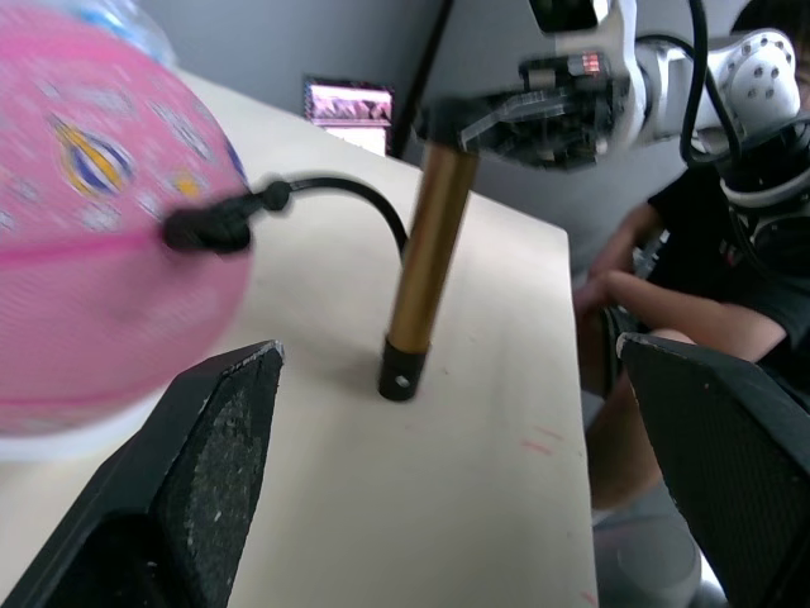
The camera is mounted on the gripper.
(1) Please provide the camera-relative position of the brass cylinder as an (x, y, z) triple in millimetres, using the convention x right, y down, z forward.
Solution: (19, -64, 240)
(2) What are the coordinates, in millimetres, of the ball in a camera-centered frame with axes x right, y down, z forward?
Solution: (-99, -52, 164)
